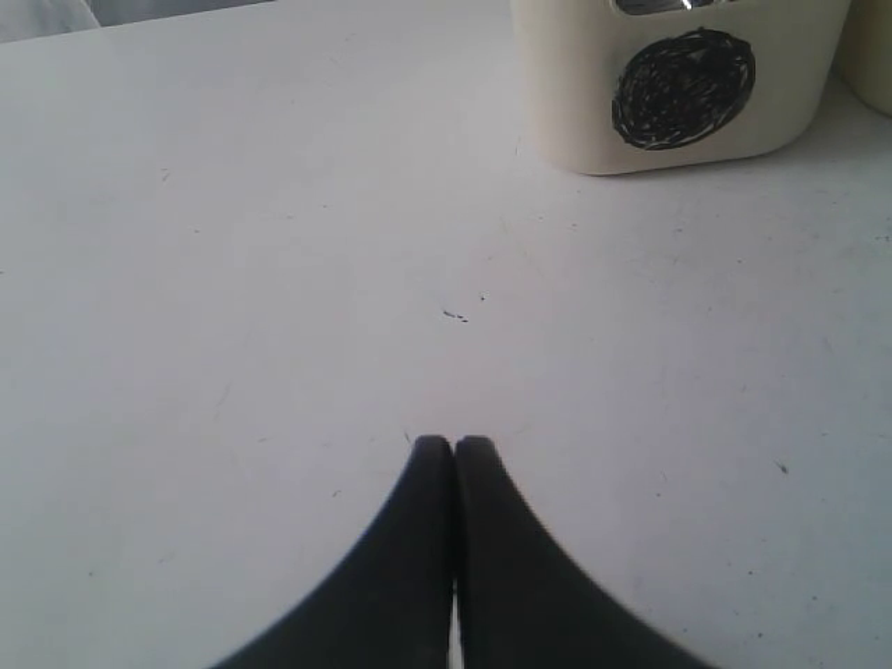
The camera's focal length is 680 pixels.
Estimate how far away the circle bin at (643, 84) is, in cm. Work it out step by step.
Real span ≈ 14.5 cm
Opposite edges: (527, 87), (823, 87)
Span in pixels = 823 - 527 = 296 px
Distance = focal length × real span / span in pixels = 680 × 14.5 / 296 = 33.3 cm
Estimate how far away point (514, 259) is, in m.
0.341
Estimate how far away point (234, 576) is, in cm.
24.3
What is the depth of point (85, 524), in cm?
26.8
